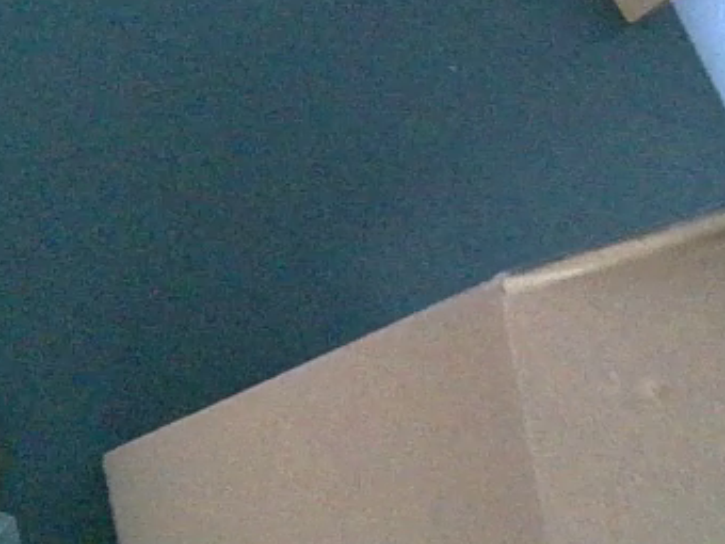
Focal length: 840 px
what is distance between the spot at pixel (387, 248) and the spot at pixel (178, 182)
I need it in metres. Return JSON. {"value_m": 0.122}
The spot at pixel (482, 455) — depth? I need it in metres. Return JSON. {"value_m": 0.159}
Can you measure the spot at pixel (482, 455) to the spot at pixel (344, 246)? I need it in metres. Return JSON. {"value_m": 0.301}
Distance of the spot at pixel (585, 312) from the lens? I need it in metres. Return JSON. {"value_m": 0.148}
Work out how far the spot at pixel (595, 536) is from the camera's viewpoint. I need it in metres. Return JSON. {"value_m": 0.142}
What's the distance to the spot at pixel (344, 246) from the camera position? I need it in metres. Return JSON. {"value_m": 0.455}
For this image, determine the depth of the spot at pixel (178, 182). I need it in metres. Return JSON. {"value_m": 0.413}
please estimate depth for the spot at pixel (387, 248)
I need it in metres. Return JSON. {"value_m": 0.470}
